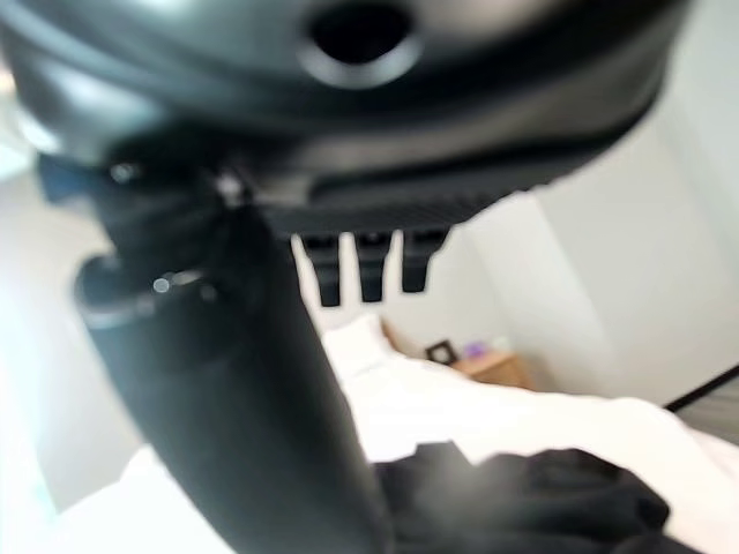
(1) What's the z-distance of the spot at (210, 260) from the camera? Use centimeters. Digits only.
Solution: 6.9
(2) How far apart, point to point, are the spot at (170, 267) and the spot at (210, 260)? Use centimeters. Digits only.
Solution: 0.7
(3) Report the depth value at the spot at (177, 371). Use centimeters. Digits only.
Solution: 7.0
